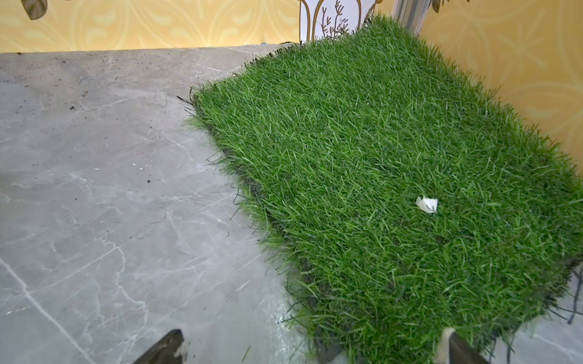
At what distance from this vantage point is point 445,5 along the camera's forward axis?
38.8 centimetres

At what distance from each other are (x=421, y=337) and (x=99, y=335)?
180 millimetres

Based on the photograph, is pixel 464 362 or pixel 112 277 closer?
pixel 464 362

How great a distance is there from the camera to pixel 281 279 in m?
0.170

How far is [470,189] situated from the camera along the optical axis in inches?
8.18

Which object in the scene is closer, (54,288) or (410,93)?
(54,288)

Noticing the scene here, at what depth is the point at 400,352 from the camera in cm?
13.9

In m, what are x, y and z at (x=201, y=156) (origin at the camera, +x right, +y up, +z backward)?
(-0.080, 0.021, -0.240)

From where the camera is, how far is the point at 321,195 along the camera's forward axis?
202 mm

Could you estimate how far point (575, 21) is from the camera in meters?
0.242

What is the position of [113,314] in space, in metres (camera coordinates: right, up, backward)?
(-0.103, -0.072, -0.154)

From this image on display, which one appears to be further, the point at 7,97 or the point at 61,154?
the point at 7,97

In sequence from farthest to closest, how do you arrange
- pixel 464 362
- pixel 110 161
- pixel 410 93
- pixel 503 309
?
pixel 410 93
pixel 110 161
pixel 503 309
pixel 464 362

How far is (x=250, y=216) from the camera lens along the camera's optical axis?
0.201 metres

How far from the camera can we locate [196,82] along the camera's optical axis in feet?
1.107

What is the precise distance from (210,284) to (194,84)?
0.813 feet

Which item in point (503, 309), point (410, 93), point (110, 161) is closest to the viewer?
point (503, 309)

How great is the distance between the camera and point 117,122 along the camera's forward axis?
273 mm

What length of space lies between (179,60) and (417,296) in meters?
0.394

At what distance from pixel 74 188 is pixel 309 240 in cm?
18.9

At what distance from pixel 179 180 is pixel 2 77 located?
0.933 feet

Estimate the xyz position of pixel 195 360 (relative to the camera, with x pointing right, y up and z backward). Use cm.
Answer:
(-5.2, -9.1, -14.1)

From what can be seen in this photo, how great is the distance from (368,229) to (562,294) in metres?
0.137
